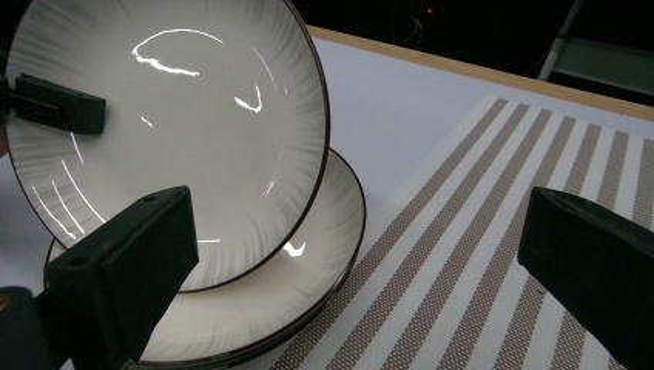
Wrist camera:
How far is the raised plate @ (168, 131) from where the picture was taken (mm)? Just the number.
195
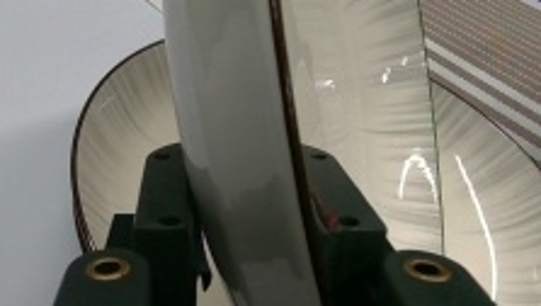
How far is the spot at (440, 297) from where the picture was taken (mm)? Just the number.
70
